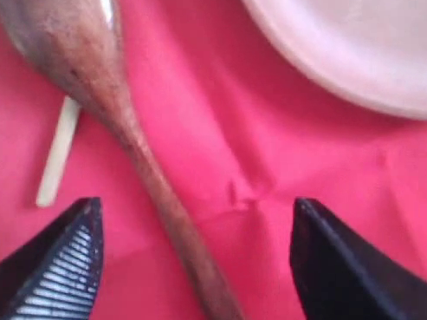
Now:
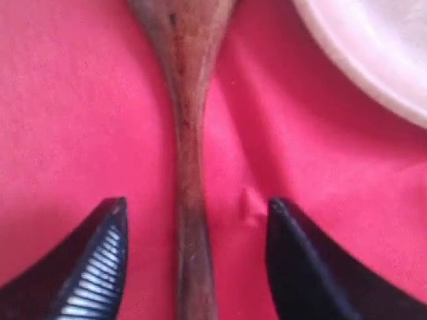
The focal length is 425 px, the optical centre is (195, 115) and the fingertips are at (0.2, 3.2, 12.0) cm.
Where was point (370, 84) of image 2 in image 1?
[320, 77]
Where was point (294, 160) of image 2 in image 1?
[268, 147]
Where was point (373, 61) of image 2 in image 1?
[321, 57]
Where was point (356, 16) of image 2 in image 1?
[302, 20]
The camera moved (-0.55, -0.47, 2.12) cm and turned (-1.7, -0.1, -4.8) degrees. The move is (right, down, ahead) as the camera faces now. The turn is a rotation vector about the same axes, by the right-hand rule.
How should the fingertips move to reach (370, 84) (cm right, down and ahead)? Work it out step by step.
Same point in image 1: (320, 77)
Lens distortion: small
Corrected for the turn = (320, 77) rotated by (1.7, 0.1, 4.8) degrees = (324, 75)
Disparity in x = 324 - 370 = -46 px
Pixels from centre = 324 - 195 = 129 px
Depth = (focal length * move right - pixels from centre * move ahead) / disparity = (425 * (-0.55) - 129 * 2.12) / (-46) = (-233.75 - 273.48) / (-46) = -507.23 / (-46) = 11.0 cm
Right of the camera = (x - centre x) * depth / focal length = (370 - 195) * 11.0 / 425 = 4.5 cm
Down from the camera = (y - centre y) * depth / focal length = (84 - 115) * 11.0 / 425 = -0.8 cm
Offset = (right, down, depth) - fingertips = (4.5, -0.8, 11.0) - (0.2, 3.2, 12.0) = (4.3, -4.0, -1.0) cm
Would closing now pinch that exact spot? no
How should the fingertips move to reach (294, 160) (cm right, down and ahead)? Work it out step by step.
Same point in image 1: (268, 147)
Lens distortion: small
Corrected for the turn = (268, 147) rotated by (1.7, 0.1, 4.8) degrees = (266, 140)
Disparity in x = 266 - 294 = -28 px
Pixels from centre = 266 - 195 = 71 px
Depth = (focal length * move right - pixels from centre * move ahead) / disparity = (425 * (-0.55) - 71 * 2.12) / (-28) = (-233.75 - 150.52) / (-28) = -384.27 / (-28) = 13.7 cm
Right of the camera = (x - centre x) * depth / focal length = (294 - 195) * 13.7 / 425 = 3.2 cm
Down from the camera = (y - centre y) * depth / focal length = (160 - 115) * 13.7 / 425 = 1.5 cm
Offset = (right, down, depth) - fingertips = (3.2, 1.5, 13.7) - (0.2, 3.2, 12.0) = (3.0, -1.7, 1.7) cm
Would closing now pinch that exact spot? no
